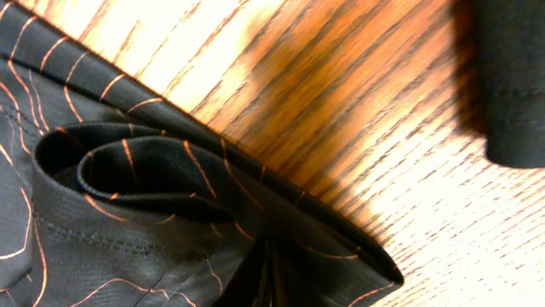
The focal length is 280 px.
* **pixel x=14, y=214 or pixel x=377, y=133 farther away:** pixel x=14, y=214
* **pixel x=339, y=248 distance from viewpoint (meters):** 0.088
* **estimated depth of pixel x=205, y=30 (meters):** 0.072
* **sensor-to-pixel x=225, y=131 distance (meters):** 0.082
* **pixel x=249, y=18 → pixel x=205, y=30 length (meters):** 0.012
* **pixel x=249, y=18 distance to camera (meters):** 0.070
